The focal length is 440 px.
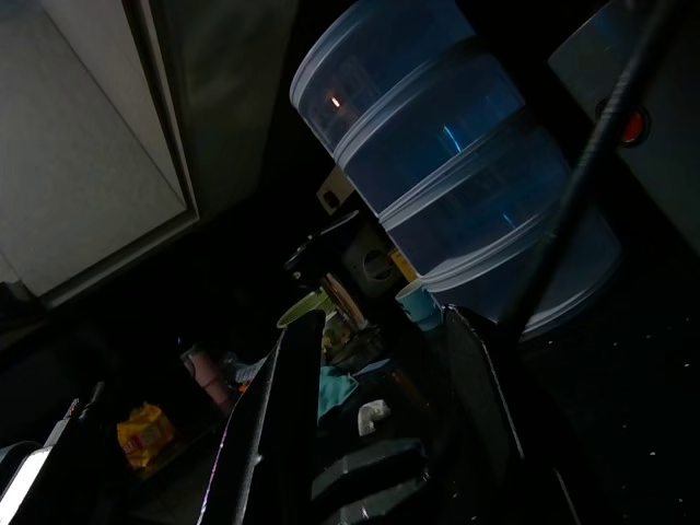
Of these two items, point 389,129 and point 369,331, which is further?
point 369,331

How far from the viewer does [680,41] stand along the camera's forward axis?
302 millimetres

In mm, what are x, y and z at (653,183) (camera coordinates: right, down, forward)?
(256, -62, 363)

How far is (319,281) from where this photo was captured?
909mm

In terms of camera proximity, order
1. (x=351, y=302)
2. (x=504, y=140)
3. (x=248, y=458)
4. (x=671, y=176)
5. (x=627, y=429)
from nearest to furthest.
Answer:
(x=248, y=458), (x=627, y=429), (x=671, y=176), (x=504, y=140), (x=351, y=302)

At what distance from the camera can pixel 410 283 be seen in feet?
2.64

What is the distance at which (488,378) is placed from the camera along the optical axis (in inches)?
3.11

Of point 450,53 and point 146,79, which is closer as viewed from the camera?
point 450,53

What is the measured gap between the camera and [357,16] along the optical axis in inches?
18.80

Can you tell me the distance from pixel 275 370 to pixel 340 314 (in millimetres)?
957

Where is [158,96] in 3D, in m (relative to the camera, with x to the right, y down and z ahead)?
(-0.378, -0.314, 0.849)

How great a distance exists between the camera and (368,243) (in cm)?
89.5

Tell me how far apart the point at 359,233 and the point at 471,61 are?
1.528 ft

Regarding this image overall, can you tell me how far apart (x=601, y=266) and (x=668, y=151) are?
17.6 centimetres

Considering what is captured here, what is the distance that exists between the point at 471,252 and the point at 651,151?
21.2 centimetres

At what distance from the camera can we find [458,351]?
0.322 ft

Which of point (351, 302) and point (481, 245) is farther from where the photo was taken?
point (351, 302)

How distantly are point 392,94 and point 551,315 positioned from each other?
300 millimetres

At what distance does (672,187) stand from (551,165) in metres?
0.16

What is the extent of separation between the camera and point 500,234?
489 mm

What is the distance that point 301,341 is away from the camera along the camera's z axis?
9.2 cm

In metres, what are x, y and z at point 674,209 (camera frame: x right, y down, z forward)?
(0.275, -0.040, 0.365)

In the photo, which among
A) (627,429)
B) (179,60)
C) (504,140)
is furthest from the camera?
(179,60)
